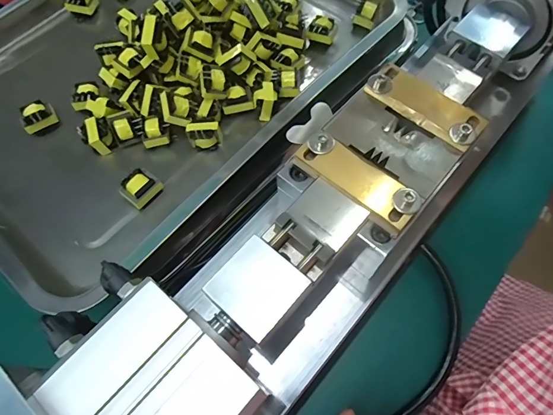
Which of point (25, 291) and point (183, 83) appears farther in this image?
point (183, 83)

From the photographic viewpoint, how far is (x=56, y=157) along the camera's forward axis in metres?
0.32

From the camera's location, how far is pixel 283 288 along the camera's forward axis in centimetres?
19.7

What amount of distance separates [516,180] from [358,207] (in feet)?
0.69

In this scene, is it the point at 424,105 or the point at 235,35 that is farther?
the point at 235,35

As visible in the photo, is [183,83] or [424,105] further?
[183,83]

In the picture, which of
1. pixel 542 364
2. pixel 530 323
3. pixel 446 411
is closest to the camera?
pixel 542 364

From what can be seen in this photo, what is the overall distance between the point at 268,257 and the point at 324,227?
0.04 metres

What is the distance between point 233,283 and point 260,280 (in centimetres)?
1.4

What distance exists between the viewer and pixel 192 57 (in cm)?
31.6

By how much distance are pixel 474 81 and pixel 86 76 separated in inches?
12.64

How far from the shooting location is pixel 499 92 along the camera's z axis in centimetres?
33.6

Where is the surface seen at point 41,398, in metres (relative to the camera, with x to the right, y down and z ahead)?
(-0.095, 0.077, 0.156)

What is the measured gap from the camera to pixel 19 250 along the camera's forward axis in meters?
0.26

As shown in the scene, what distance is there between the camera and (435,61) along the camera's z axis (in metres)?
0.27

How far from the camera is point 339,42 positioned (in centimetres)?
36.4

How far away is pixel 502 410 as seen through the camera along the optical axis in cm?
22.9

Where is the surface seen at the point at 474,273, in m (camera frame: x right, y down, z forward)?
(0.157, 0.053, 0.309)

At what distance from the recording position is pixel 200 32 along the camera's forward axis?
308 mm

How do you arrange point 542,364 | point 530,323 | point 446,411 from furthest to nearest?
1. point 530,323
2. point 446,411
3. point 542,364

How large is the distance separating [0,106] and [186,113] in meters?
0.17

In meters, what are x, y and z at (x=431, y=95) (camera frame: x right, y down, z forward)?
(0.099, -0.071, 0.248)

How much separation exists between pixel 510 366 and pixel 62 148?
14.33 inches
